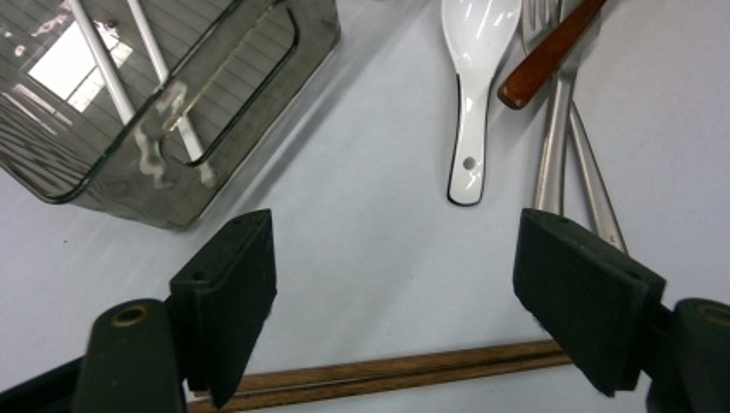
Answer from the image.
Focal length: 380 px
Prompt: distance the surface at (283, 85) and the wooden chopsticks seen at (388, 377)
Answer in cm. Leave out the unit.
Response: 15.5

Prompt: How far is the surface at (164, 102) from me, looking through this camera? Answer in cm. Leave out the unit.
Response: 13.7

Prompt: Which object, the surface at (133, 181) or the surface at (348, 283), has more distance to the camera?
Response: surface at (348, 283)

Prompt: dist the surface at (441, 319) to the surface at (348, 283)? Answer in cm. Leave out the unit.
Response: 4.8

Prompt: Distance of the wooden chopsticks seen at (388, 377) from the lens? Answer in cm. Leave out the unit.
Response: 17.4

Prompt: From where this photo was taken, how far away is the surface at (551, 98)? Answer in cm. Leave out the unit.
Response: 19.2

